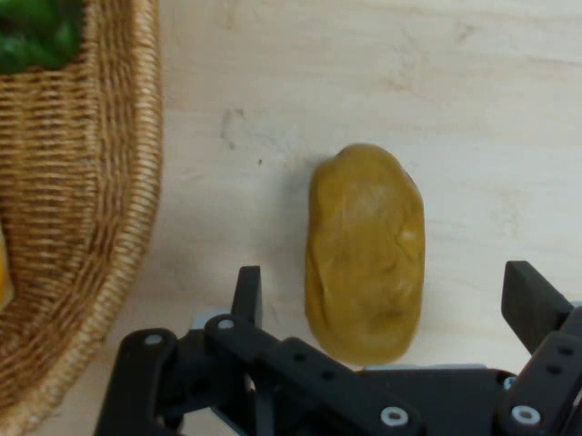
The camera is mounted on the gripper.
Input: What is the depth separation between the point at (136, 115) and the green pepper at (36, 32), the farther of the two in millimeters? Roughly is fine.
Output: About 40mm.
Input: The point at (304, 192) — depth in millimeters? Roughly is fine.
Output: The camera is 276mm from the point at (304, 192).
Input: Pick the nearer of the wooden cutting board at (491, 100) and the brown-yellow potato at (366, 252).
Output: Pretty sure it's the brown-yellow potato.
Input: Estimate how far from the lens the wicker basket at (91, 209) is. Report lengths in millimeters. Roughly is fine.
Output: Roughly 264mm from the viewpoint.
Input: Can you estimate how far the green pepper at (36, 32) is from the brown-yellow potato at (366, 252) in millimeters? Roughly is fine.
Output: Roughly 172mm.
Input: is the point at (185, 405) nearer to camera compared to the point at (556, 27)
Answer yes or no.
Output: Yes.
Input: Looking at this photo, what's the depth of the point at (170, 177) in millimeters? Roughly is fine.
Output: 279mm, roughly.
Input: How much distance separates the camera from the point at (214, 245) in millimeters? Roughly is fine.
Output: I'd say 271mm.
